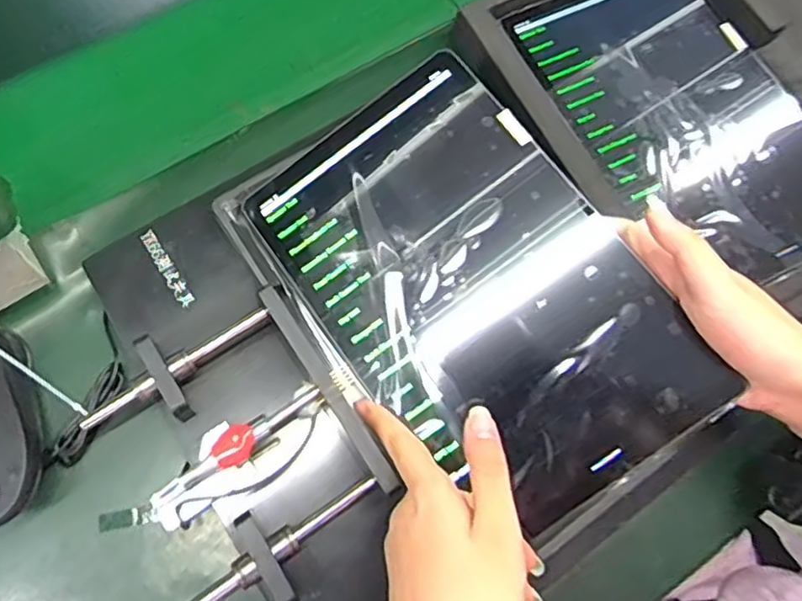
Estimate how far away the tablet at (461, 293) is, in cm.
37.8
